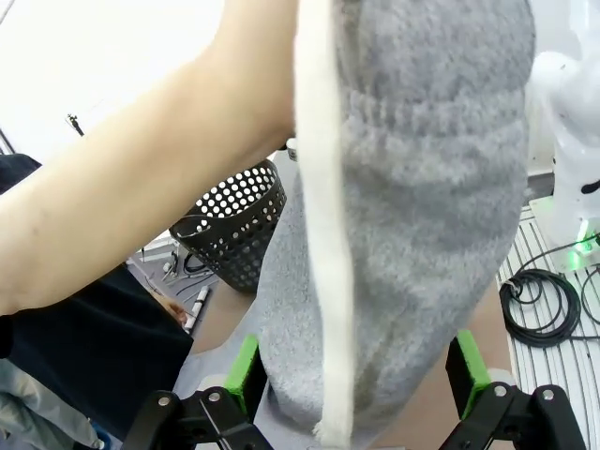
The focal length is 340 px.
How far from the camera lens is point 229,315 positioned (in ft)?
2.229

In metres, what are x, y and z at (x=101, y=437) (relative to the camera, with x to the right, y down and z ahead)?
(-1.281, 1.351, 1.639)

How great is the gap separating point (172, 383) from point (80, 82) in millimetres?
2122

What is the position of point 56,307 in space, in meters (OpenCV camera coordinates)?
(-0.384, 0.123, 0.431)

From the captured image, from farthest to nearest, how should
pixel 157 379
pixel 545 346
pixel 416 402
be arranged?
pixel 157 379 → pixel 545 346 → pixel 416 402

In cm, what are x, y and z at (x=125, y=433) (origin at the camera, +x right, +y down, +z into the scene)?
(-32.6, 38.3, 49.6)

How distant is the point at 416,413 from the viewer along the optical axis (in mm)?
389

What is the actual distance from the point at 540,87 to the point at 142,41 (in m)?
1.900

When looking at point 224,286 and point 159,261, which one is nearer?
point 224,286

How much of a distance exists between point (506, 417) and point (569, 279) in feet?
2.214

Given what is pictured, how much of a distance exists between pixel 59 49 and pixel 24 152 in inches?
48.26

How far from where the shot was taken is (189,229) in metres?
0.657

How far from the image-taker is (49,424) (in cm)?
138.9

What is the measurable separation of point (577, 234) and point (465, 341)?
2.209 feet

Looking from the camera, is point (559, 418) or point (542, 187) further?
point (542, 187)

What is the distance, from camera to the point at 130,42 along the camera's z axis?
157.9 cm

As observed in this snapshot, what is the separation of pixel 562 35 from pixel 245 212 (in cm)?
174.7

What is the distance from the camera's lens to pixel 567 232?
21.96 inches

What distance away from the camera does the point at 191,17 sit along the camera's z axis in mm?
1464

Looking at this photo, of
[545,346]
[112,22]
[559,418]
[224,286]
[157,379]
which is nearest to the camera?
[559,418]

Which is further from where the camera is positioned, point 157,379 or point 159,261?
point 159,261

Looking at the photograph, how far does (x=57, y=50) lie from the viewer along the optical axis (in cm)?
161.0

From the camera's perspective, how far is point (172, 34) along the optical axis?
5.040ft
